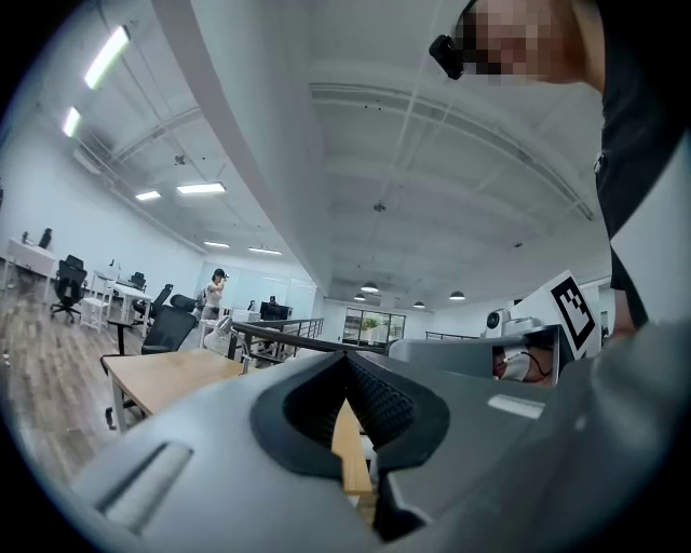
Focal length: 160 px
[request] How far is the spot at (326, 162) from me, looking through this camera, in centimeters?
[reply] 241.6 centimeters
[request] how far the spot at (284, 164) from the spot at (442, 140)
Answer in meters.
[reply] 2.091 meters
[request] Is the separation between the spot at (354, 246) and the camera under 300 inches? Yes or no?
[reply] yes
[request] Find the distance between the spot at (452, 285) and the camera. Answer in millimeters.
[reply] 5611 millimeters
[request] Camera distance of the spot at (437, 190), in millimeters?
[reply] 2561 millimeters
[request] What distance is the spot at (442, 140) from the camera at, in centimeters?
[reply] 167.1 centimeters
